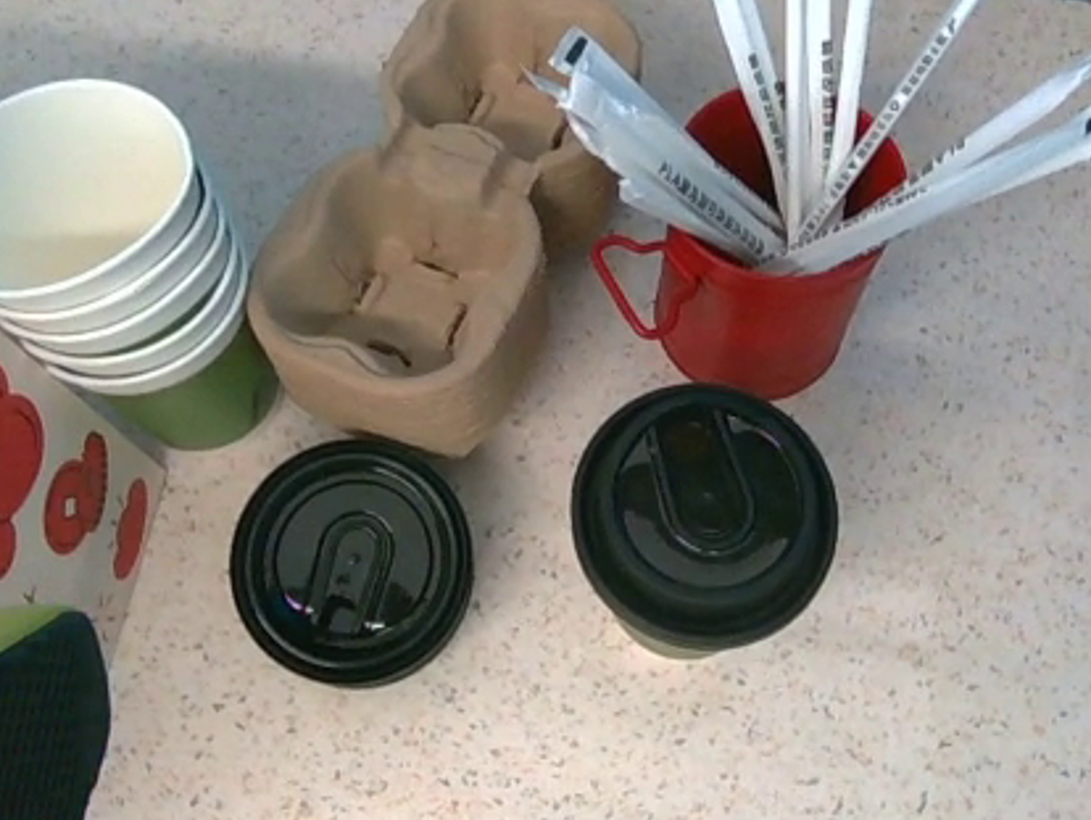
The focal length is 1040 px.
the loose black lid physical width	9.0 cm
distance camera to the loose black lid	40.1 cm
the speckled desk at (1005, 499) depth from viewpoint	45.8 cm
